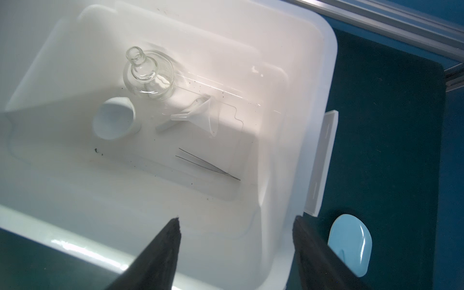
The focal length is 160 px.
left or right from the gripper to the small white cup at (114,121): left
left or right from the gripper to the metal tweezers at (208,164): left
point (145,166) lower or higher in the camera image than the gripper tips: higher
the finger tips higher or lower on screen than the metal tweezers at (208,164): lower
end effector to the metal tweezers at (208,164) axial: 7 inches
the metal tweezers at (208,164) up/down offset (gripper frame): 4 inches down
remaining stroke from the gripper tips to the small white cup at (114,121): 6 inches
